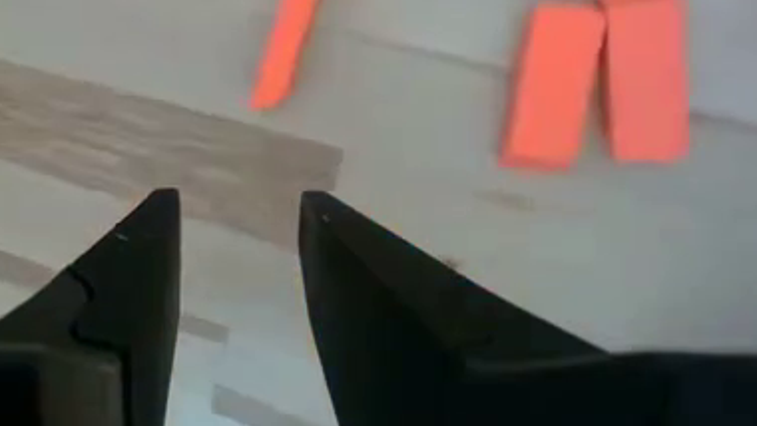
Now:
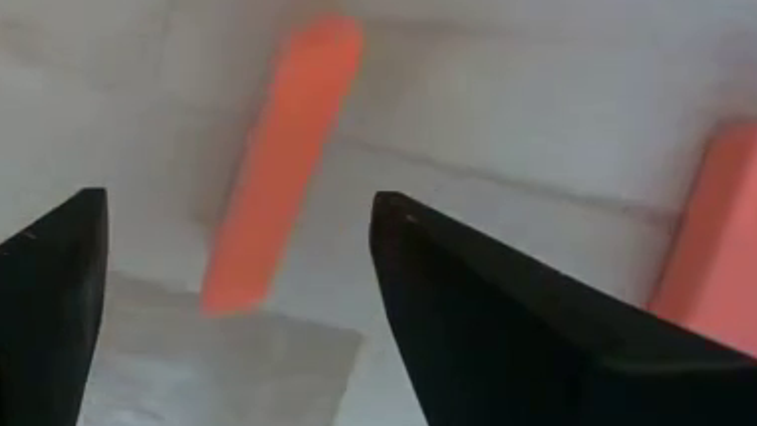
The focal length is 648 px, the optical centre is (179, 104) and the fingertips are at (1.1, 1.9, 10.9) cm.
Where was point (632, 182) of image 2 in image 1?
[481, 49]
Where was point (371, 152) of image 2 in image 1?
[340, 34]
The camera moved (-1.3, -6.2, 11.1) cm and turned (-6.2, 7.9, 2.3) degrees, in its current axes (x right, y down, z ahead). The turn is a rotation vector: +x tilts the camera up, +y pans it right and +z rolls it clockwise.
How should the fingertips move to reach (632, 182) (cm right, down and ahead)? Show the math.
Same point in image 1: (481, 49)
Lens distortion: small
Without the rotation = (481, 49) rotated by (6.2, -7.9, -2.3) degrees = (378, -28)
Shift in x = 378 - 632 = -254 px
Pixels from centre = 378 - 179 = 199 px
Depth = (focal length * move right - pixels from centre * move ahead) / shift = (648 * (-1.3) - 199 * 11.1) / (-254) = (-842.4 - 2208.9) / (-254) = -3051.3 / (-254) = 12.0 cm
Right of the camera = (x - centre x) * depth / focal length = (632 - 179) * 12.0 / 648 = 8.4 cm
Down from the camera = (y - centre y) * depth / focal length = (182 - 104) * 12.0 / 648 = 1.4 cm
Offset = (right, down, depth) - fingertips = (8.4, 1.4, 12.0) - (1.1, 1.9, 10.9) = (7.3, -0.5, 1.1) cm
Between the fingers? no
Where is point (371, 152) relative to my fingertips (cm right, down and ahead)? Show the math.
Same point in image 1: (340, 34)
Lens distortion: small
Without the rotation = (340, 34) rotated by (6.2, -7.9, -2.3) degrees = (245, -40)
Shift in y = -40 - 152 = -192 px
Pixels from centre = -40 - 104 = -144 px
Depth = (focal length * move down - pixels from centre * move ahead) / shift = (648 * (-6.2) - (-144) * 11.1) / (-192) = (-4017.6 - (-1598.4)) / (-192) = -2419.2 / (-192) = 12.6 cm
Right of the camera = (x - centre x) * depth / focal length = (371 - 179) * 12.6 / 648 = 3.7 cm
Down from the camera = (y - centre y) * depth / focal length = (152 - 104) * 12.6 / 648 = 0.9 cm
Offset = (right, down, depth) - fingertips = (3.7, 0.9, 12.6) - (1.1, 1.9, 10.9) = (2.6, -1.0, 1.7) cm
Between the fingers? no
